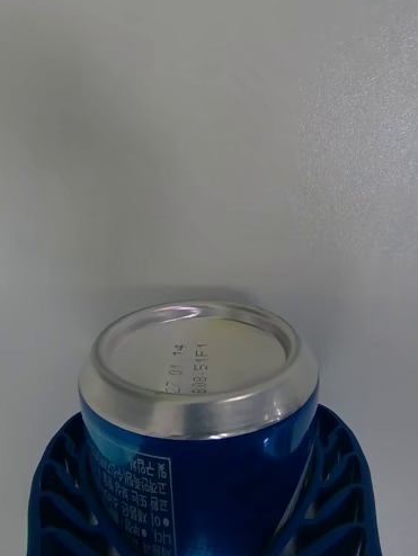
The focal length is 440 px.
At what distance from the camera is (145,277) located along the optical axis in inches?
5.37

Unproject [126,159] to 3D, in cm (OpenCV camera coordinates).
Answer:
(-2.4, -3.5, 12.9)

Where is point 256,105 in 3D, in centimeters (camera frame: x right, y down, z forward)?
(1.3, -4.8, 12.1)

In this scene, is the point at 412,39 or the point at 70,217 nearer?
the point at 412,39

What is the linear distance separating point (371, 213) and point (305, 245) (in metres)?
0.02

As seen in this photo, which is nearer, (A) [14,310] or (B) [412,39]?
(B) [412,39]

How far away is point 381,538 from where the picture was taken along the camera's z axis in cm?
14.5

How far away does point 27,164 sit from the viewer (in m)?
0.13

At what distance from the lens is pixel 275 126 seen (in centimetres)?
12.2

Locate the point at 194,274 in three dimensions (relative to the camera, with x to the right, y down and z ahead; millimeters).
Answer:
(-4, -1, 134)

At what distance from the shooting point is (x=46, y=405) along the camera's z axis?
0.15 metres

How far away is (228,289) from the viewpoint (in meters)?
0.14

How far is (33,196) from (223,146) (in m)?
0.06

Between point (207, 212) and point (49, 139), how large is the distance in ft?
0.17

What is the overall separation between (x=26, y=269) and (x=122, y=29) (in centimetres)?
7.8

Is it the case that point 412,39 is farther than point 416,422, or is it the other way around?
point 416,422

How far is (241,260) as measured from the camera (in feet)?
0.43

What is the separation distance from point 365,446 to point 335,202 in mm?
77

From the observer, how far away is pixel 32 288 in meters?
0.14

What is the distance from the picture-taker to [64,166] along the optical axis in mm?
131

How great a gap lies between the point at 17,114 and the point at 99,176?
3.1cm
